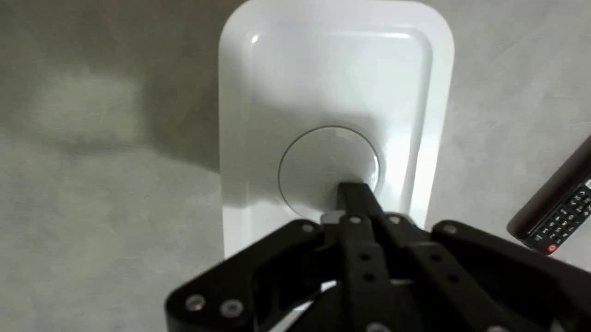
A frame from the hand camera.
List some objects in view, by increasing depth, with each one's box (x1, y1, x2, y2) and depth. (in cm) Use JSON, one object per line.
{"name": "white rectangular tray", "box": [219, 0, 454, 257], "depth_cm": 15.7}
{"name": "black remote control", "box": [507, 136, 591, 255], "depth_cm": 35.4}

